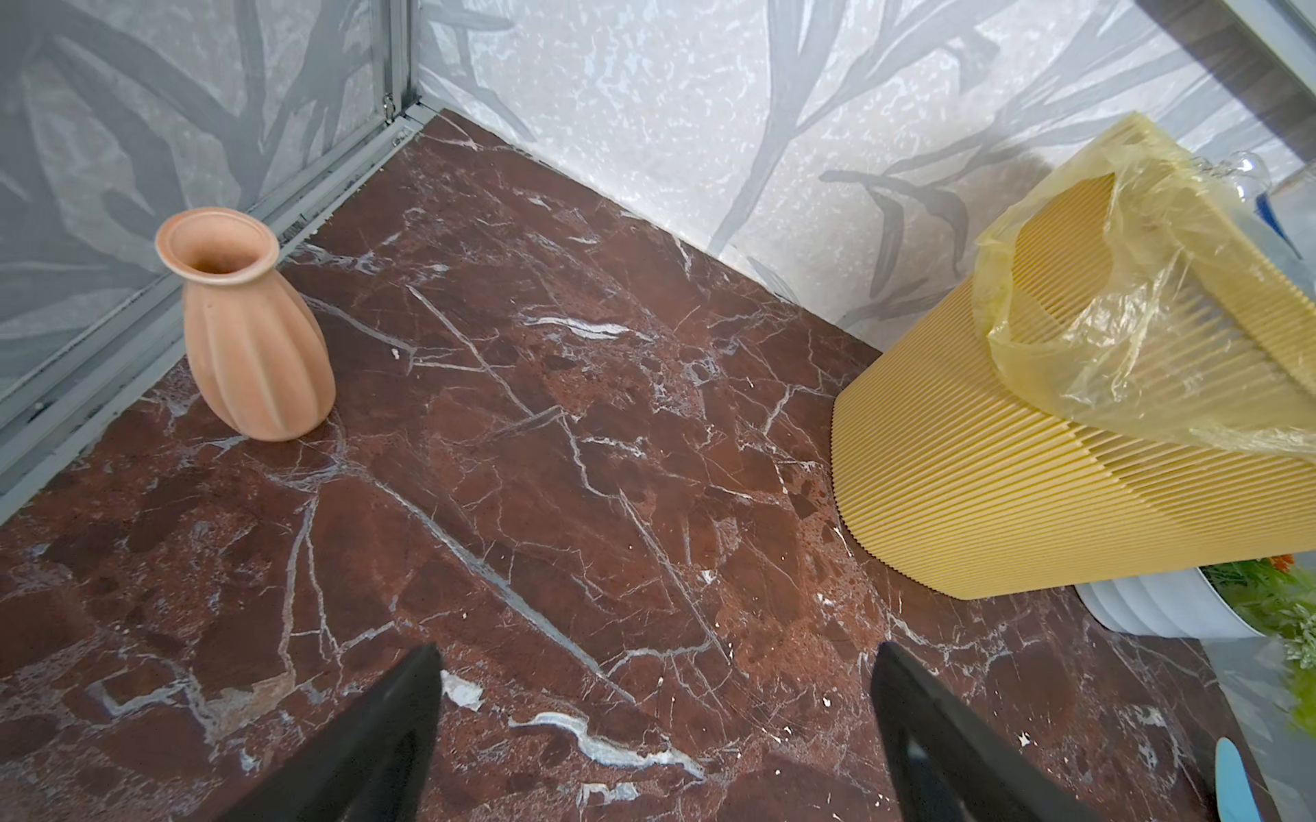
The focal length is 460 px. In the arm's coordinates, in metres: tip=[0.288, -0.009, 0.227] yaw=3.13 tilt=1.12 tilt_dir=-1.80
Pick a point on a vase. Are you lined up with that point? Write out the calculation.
Vase: at (258, 355)
Spot straight below the gripper: (492, 729)
Gap right in the image ≈ -0.146 m
Gap up in the image ≈ 0.135 m
Image right, in the arm's axes = (cos(yaw), sin(yaw)) = (cos(3.13), sin(3.13)) = (-1.000, 0.012)
Image up, in the arm's axes = (-sin(yaw), cos(yaw)) = (-0.012, -1.000)
Move = gap right · image right + gap up · image up = -0.146 · (-1.000, 0.012) + 0.135 · (-0.012, -1.000) = (0.144, -0.137) m
Goal = tip + move = (0.288, -0.009) + (0.144, -0.137) = (0.432, -0.146) m
Length of the move = √(0.144² + (-0.137)²) = 0.199 m
Lined up (within 0.02 m)? 0.199 ≥ 0.02, so no
